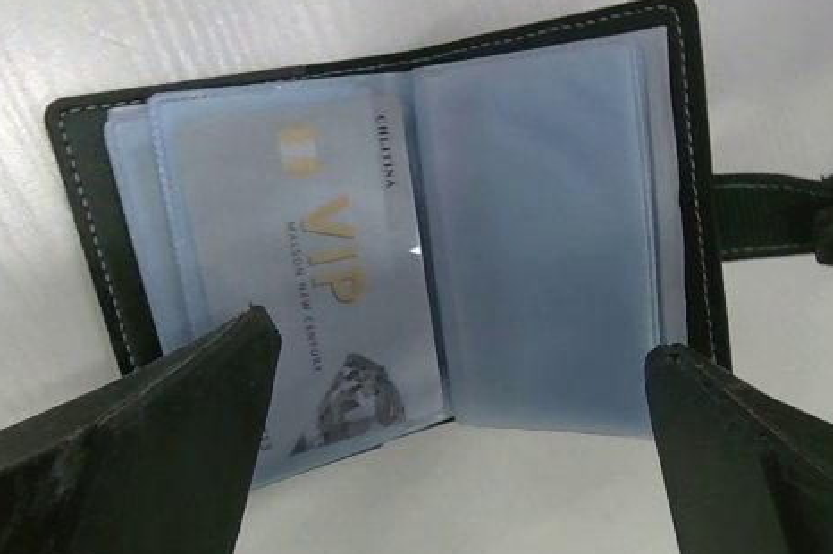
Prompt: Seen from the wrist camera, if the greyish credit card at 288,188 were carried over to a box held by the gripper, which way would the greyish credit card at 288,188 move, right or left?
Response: Right.

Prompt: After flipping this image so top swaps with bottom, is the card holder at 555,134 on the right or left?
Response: Right.

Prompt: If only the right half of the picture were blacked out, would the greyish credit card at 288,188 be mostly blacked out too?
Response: No.

